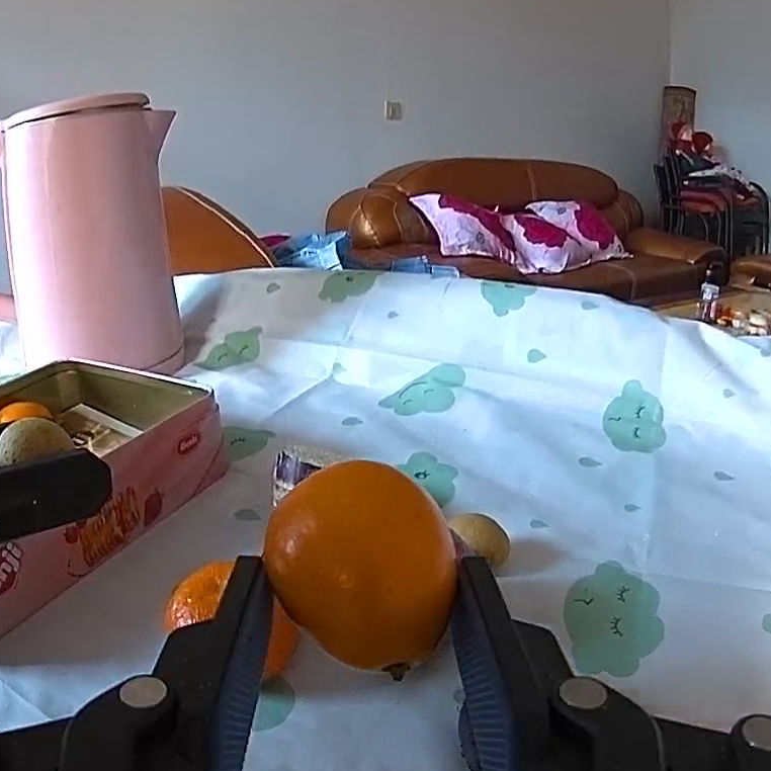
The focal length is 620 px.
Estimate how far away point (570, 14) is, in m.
3.130
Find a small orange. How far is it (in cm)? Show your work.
Position in the image: (357, 545)
Edges: (293, 488), (441, 636)
Size in pixels = sqrt((441 - 293)^2 + (636 - 488)^2) = 209 px
Physical size: about 3.8 cm
Distance from the camera = focal length * physical size / size in pixels = 620 * 3.8 / 209 = 11.3 cm
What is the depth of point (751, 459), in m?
0.335
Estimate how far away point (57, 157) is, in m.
0.380
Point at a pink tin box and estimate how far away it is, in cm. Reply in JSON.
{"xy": [155, 431], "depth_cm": 29.0}
